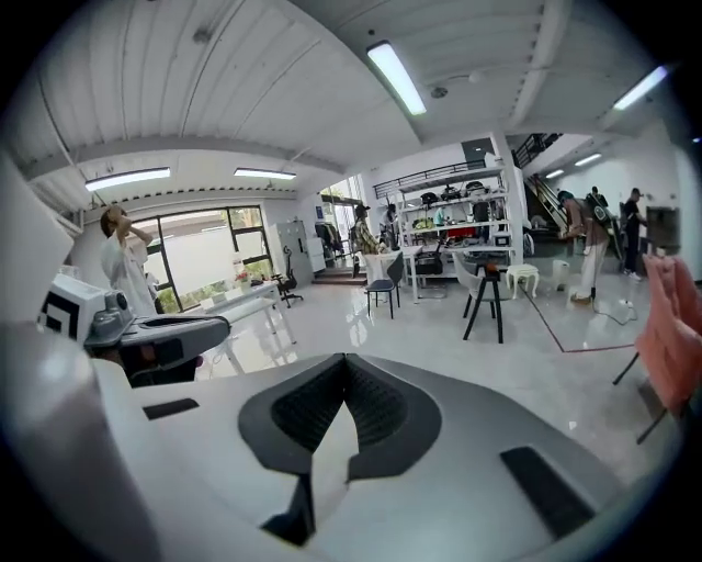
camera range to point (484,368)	97.1 centimetres
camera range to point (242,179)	306.7 centimetres
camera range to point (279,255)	429.8 centimetres
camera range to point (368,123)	211.2 centimetres
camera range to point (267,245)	455.1 centimetres
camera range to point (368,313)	238.9 centimetres
